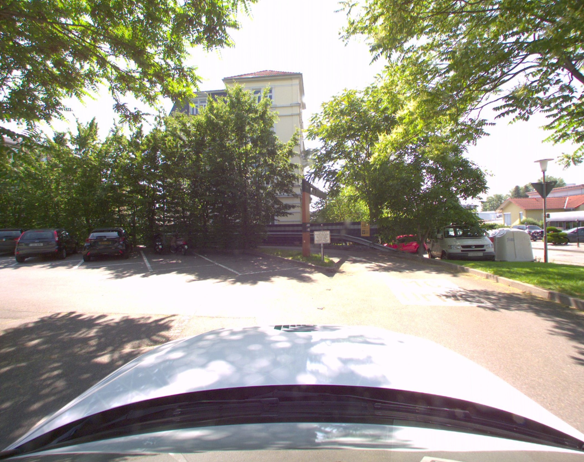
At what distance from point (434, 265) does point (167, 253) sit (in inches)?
502

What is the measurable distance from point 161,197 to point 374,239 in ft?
39.3

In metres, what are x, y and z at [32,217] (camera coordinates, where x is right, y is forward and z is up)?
(-17.30, 17.71, 0.88)

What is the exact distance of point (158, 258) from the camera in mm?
12676

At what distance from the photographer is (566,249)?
19.9m

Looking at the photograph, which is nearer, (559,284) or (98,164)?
(559,284)

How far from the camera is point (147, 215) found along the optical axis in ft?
51.2

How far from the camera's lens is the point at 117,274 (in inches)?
351

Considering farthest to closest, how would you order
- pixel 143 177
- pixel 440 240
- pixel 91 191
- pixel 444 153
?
pixel 91 191, pixel 143 177, pixel 440 240, pixel 444 153

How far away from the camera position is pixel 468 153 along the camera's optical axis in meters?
13.4

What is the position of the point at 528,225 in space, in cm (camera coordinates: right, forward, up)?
(3708, 4155, 90)

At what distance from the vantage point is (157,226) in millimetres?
16406

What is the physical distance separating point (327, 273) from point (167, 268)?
19.7 feet

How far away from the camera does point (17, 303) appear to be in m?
5.85

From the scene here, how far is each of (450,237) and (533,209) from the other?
48.7 metres

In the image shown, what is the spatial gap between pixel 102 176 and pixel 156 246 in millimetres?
6451

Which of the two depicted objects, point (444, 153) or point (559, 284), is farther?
point (444, 153)

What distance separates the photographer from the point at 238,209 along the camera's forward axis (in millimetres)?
13304

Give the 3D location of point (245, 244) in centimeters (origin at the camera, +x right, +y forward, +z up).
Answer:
(-259, 1473, -70)

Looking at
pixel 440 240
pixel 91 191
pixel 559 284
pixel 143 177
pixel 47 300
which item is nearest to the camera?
pixel 559 284

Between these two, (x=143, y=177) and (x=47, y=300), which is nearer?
(x=47, y=300)

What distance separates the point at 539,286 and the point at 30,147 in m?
9.83

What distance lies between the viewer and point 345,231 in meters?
16.5
